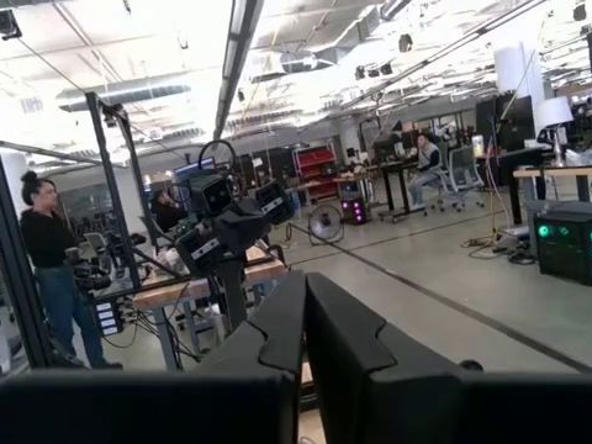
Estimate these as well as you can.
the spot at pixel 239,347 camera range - 6.6 cm
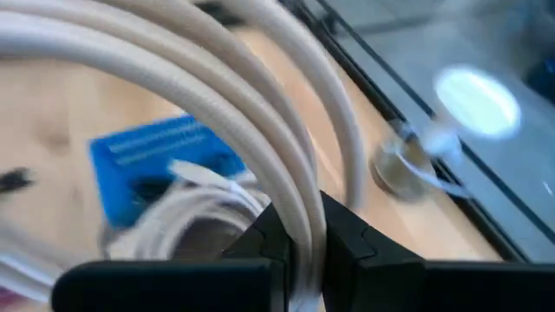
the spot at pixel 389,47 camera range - 222.7 cm
